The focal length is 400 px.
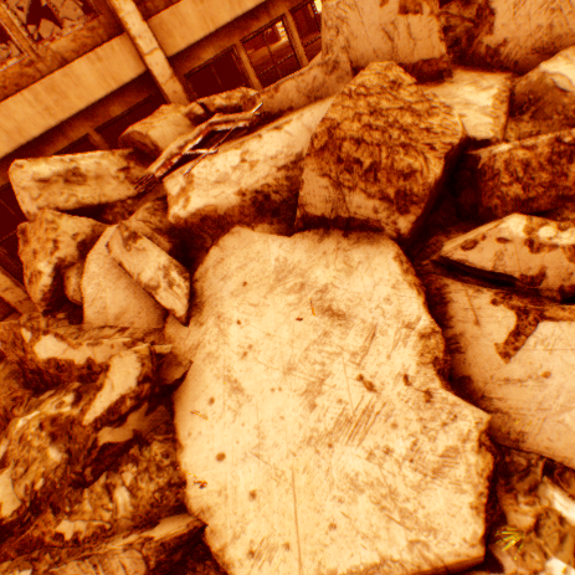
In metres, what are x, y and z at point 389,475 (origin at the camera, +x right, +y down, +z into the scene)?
(0.75, 1.39, 2.86)

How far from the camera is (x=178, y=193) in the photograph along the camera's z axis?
5507mm

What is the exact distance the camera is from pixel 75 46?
7.51m

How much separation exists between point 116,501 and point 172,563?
773 mm

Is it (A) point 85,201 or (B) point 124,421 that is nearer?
(B) point 124,421

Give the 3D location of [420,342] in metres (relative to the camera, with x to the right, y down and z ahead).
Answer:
(1.11, 0.46, 3.27)

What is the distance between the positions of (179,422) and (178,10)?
25.8 feet

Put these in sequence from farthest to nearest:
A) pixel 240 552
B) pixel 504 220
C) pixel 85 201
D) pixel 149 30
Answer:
pixel 149 30, pixel 85 201, pixel 504 220, pixel 240 552

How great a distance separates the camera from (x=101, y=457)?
12.1 ft

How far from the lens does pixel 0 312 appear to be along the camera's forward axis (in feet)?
27.4

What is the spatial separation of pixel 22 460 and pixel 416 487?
3672 millimetres

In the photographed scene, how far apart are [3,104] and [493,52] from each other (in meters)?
8.05

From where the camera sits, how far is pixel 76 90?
7.63 m

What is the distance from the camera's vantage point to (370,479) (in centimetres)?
290

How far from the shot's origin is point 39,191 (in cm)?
641

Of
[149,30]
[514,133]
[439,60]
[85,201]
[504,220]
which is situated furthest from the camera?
[149,30]

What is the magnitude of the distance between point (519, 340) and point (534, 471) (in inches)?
39.4

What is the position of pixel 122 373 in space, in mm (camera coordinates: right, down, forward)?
(-1516, 798, 3681)

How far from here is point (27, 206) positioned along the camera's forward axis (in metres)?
6.47

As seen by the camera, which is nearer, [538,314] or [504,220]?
[538,314]

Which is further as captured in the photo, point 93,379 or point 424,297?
point 93,379

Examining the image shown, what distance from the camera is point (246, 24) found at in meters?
8.77

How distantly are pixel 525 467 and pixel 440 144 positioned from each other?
2.94m
